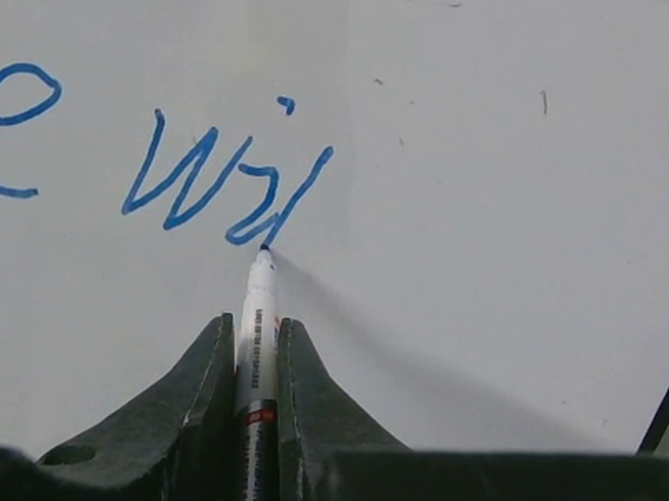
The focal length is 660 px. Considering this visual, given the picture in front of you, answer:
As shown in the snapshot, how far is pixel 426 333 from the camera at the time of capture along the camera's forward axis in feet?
0.70

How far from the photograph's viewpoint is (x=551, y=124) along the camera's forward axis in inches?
7.71

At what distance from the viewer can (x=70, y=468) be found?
65 millimetres

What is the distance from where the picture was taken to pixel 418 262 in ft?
0.68

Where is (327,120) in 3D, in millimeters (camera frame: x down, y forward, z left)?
(-38, 192, 2)

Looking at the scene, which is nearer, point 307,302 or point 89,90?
point 89,90

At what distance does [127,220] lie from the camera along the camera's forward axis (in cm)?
19.9

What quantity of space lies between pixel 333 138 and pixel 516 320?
0.271ft

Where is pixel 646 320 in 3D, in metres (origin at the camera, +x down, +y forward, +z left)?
(0.022, 0.217, -0.099)

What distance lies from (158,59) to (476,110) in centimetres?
9.3

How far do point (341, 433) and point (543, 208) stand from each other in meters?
0.14

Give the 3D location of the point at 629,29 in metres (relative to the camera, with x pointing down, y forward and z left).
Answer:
(-0.062, 0.189, -0.082)

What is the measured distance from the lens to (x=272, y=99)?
19.0 centimetres

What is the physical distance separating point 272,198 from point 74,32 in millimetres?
74

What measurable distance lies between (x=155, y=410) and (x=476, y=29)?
0.14m

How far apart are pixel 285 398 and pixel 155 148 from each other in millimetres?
117

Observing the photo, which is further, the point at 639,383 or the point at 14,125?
the point at 639,383

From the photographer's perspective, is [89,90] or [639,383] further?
[639,383]

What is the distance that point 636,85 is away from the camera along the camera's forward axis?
194mm

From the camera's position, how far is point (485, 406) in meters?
0.22

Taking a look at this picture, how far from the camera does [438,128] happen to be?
0.639ft
